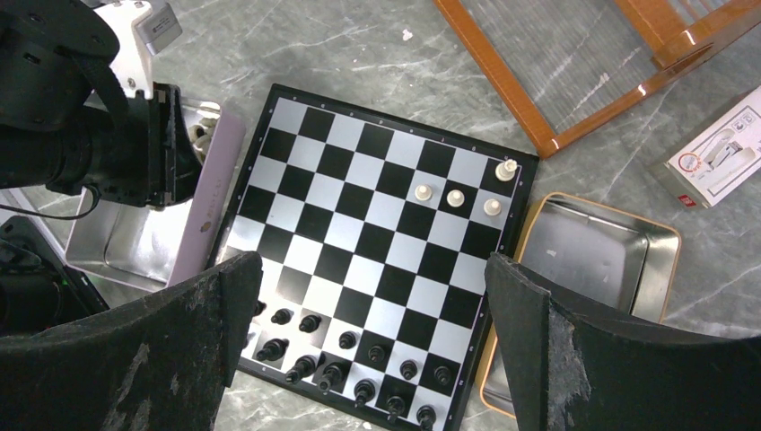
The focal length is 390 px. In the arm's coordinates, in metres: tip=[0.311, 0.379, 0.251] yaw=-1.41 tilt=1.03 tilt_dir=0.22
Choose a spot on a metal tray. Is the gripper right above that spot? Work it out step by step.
Metal tray: at (598, 249)
Going straight down, the gripper lands at: (405, 270)
Error right in the picture: about 0.182 m
Error up in the picture: about 0.020 m
Picture right, in the arm's axes = (cos(yaw), sin(yaw)) = (cos(-1.41), sin(-1.41)) = (0.160, -0.987)
Picture up, in the arm's axes = (-sin(yaw), cos(yaw)) = (0.987, 0.160)
Move = error right * picture right + error up * picture up = 0.182 * (0.160, -0.987) + 0.020 * (0.987, 0.160) = (0.049, -0.176) m
Target = tip + move = (0.311, 0.379) + (0.049, -0.176) = (0.360, 0.203) m
Length of the move = sqrt(0.049^2 + (-0.176)^2) = 0.183 m
Lined up (within 0.02 m)? 0.183 >= 0.02, so no
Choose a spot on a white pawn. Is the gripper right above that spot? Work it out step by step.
White pawn: at (505, 168)
Going straight down, the gripper lands at: (405, 270)
Error right in the picture: about 0.091 m
Error up in the picture: about 0.090 m
Picture right, in the arm's axes = (cos(yaw), sin(yaw)) = (cos(-1.41), sin(-1.41)) = (0.160, -0.987)
Picture up, in the arm's axes = (-sin(yaw), cos(yaw)) = (0.987, 0.160)
Move = error right * picture right + error up * picture up = 0.091 * (0.160, -0.987) + 0.090 * (0.987, 0.160) = (0.103, -0.075) m
Target = tip + move = (0.311, 0.379) + (0.103, -0.075) = (0.414, 0.304) m
Length of the move = sqrt(0.103^2 + (-0.075)^2) = 0.127 m
Lined up (within 0.02 m)? 0.127 >= 0.02, so no
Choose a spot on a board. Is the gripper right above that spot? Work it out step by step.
Board: at (373, 253)
Going straight down, the gripper lands at: (405, 270)
Error right in the picture: about -0.031 m
Error up in the picture: about 0.016 m
Picture right, in the arm's axes = (cos(yaw), sin(yaw)) = (cos(-1.41), sin(-1.41)) = (0.160, -0.987)
Picture up, in the arm's axes = (-sin(yaw), cos(yaw)) = (0.987, 0.160)
Move = error right * picture right + error up * picture up = -0.031 * (0.160, -0.987) + 0.016 * (0.987, 0.160) = (0.011, 0.033) m
Target = tip + move = (0.311, 0.379) + (0.011, 0.033) = (0.322, 0.412) m
Length of the move = sqrt(0.011^2 + 0.033^2) = 0.035 m
Lined up (within 0.02 m)? 0.035 >= 0.02, so no
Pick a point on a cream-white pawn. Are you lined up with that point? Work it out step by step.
Cream-white pawn: at (493, 206)
Going straight down, the gripper lands at: (405, 270)
Error right in the picture: about 0.081 m
Error up in the picture: about 0.058 m
Picture right, in the arm's axes = (cos(yaw), sin(yaw)) = (cos(-1.41), sin(-1.41)) = (0.160, -0.987)
Picture up, in the arm's axes = (-sin(yaw), cos(yaw)) = (0.987, 0.160)
Move = error right * picture right + error up * picture up = 0.081 * (0.160, -0.987) + 0.058 * (0.987, 0.160) = (0.070, -0.071) m
Target = tip + move = (0.311, 0.379) + (0.070, -0.071) = (0.381, 0.308) m
Length of the move = sqrt(0.070^2 + (-0.071)^2) = 0.100 m
Lined up (within 0.02 m)? 0.100 >= 0.02, so no
